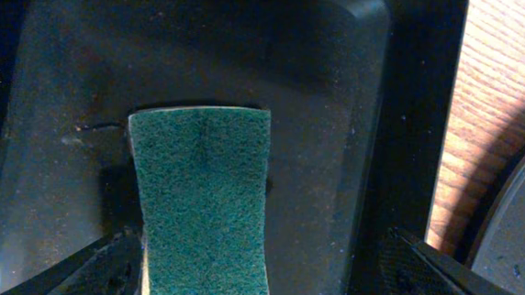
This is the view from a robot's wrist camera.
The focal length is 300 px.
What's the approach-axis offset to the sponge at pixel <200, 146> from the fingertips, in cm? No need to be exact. ~3 cm.
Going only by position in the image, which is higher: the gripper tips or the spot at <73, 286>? The gripper tips.
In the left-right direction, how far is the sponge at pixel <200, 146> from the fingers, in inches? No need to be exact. 1 in to the left.
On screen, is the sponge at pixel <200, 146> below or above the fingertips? Above.
